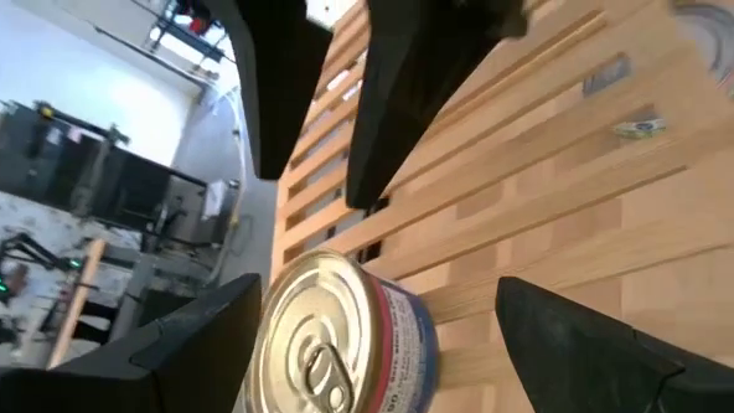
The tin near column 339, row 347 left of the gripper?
yes
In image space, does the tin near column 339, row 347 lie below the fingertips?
yes
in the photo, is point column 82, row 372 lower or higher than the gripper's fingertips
lower
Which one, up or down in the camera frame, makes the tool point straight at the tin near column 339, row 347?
down
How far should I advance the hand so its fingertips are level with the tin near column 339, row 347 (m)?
roughly 0.020 meters
